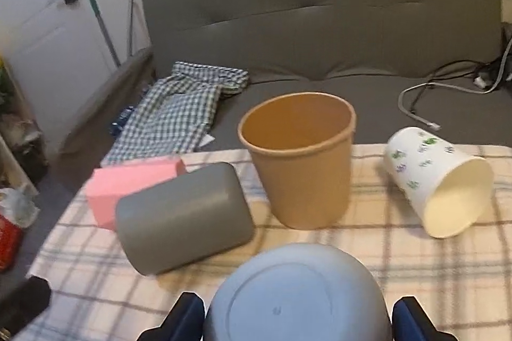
Question: Which one, the white paper cup seen at 421,169 or the kraft-brown paper cup seen at 298,137, is not the rightmost of the two?
Answer: The kraft-brown paper cup.

Question: If the gripper is at the image centre, which way, left or right, must it move in the image to get away from the pale pink box seen at 111,183?
Answer: Right.

Question: Scanning the image from right to left, is the kraft-brown paper cup seen at 298,137 passed before the white paper cup seen at 421,169?
Answer: No.

Question: To shove the pale pink box seen at 111,183 toward the middle of the image, which side of it do you press on, right or left?
Answer: Left.

